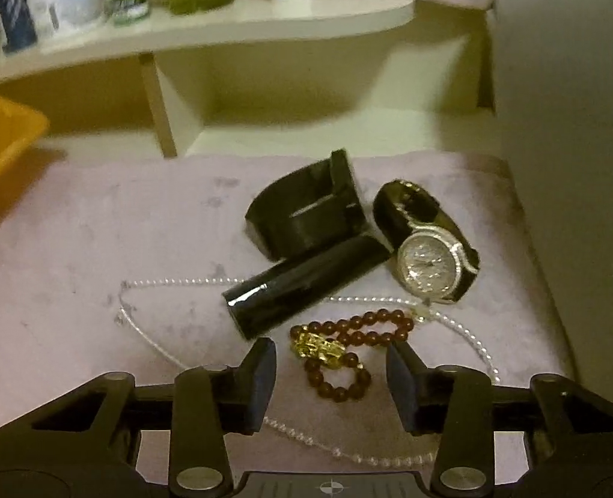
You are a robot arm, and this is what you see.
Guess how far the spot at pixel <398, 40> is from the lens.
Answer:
0.315 meters
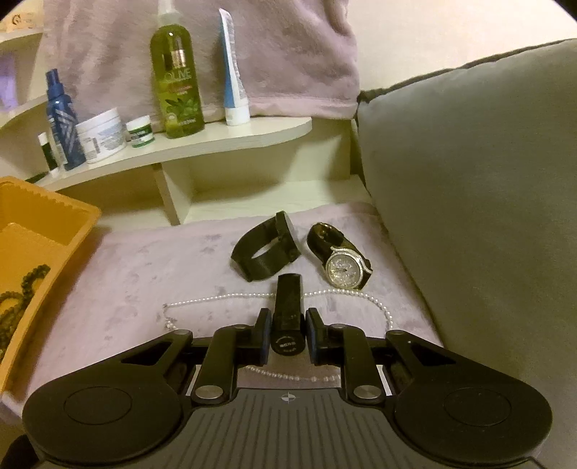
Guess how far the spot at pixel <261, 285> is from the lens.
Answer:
0.225 meters
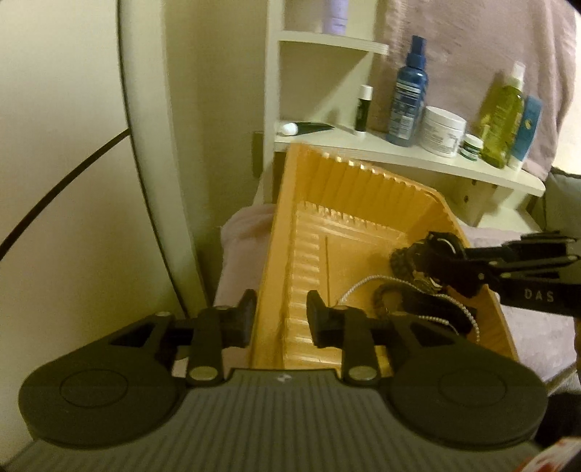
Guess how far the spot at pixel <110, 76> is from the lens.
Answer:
0.256 meters
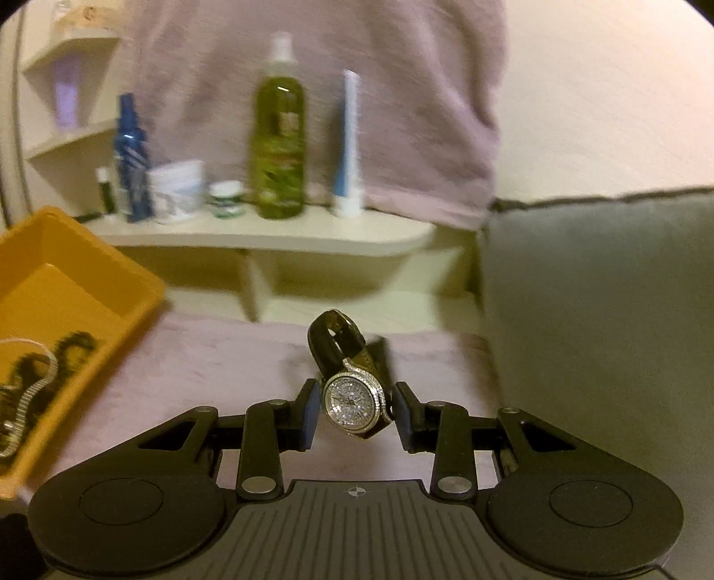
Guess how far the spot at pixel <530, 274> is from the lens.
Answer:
0.227 meters
